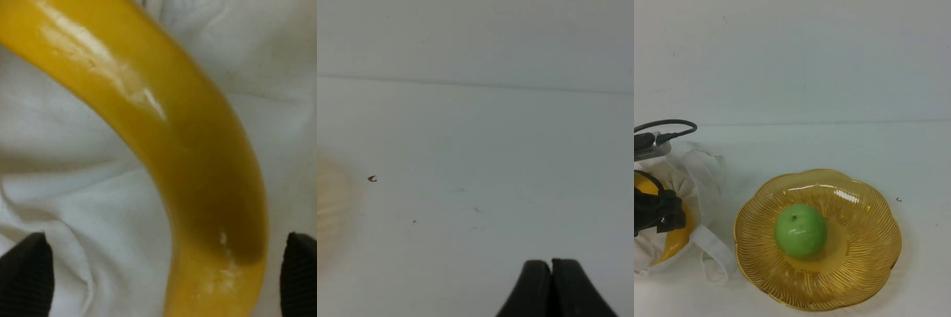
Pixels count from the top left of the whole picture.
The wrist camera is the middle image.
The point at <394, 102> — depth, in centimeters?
54.8 cm

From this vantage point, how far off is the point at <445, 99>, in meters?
0.557 m

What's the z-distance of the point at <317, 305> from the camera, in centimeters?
30.5 cm

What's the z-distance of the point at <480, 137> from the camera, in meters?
0.480 m

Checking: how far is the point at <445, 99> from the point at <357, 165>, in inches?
6.2 in

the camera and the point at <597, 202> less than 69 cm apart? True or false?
true

